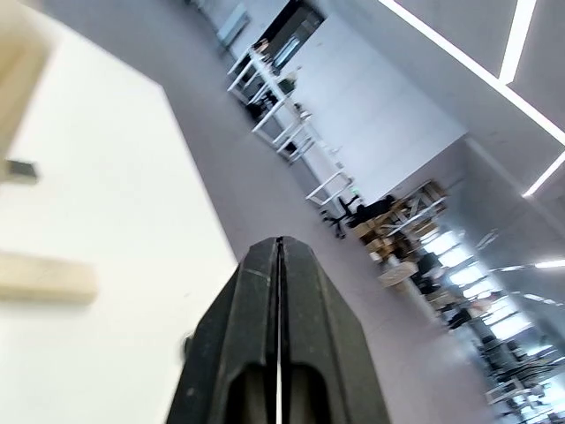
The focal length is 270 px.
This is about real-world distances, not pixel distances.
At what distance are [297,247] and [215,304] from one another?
0.093ft

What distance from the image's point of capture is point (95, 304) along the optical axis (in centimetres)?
26.6

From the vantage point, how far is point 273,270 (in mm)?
74

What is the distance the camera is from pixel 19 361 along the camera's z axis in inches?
7.65

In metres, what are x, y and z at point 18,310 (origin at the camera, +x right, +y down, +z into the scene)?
(-0.214, 0.068, 0.216)

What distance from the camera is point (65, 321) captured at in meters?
0.237

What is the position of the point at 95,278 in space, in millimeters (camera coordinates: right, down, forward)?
(-183, 51, 264)

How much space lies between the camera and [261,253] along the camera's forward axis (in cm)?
8.0

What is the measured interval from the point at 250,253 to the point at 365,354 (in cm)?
4.0

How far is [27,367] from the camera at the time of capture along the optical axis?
0.642ft

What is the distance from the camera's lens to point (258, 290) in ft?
0.220

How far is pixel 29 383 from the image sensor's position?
190 mm

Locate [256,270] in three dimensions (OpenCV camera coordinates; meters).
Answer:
(-0.007, 0.012, 0.072)

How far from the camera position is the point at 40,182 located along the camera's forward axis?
302 millimetres
